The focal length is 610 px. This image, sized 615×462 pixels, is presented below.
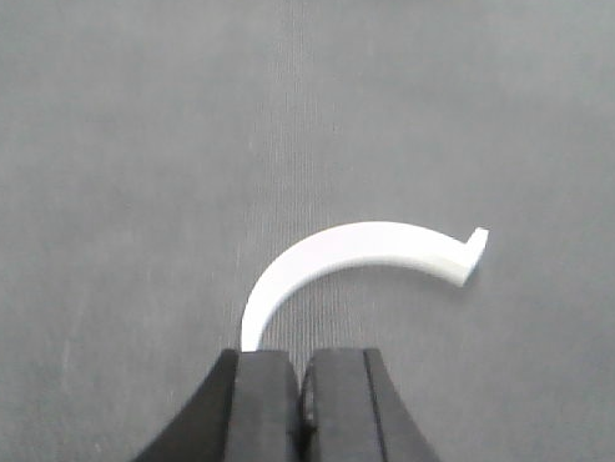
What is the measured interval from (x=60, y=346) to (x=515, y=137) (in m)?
0.356

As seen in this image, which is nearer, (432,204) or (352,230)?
(352,230)

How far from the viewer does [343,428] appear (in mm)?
87

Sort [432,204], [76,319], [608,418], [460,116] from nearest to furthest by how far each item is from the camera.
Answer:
1. [608,418]
2. [76,319]
3. [432,204]
4. [460,116]

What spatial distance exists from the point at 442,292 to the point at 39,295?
0.239 metres

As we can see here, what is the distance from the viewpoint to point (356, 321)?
356 mm

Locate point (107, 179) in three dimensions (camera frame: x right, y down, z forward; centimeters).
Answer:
(-14.2, -3.7, 43.9)

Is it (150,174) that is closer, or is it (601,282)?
(601,282)

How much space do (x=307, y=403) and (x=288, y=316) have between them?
0.266m

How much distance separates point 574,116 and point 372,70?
0.170 metres

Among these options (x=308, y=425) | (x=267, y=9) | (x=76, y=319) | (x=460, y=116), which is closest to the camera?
(x=308, y=425)

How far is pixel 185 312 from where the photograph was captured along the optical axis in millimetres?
358

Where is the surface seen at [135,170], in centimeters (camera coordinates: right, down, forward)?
(-12.5, -4.4, 44.6)

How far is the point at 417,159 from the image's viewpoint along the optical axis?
1.519ft

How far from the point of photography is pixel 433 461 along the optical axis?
8.2 centimetres

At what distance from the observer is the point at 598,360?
1.130 ft

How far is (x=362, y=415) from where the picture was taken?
0.090 m

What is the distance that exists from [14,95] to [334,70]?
273 mm

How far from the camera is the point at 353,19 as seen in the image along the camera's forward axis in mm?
614

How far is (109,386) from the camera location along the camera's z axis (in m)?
0.324

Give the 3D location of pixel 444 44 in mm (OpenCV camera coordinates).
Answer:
(129, -175, 583)

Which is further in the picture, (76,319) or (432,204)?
(432,204)
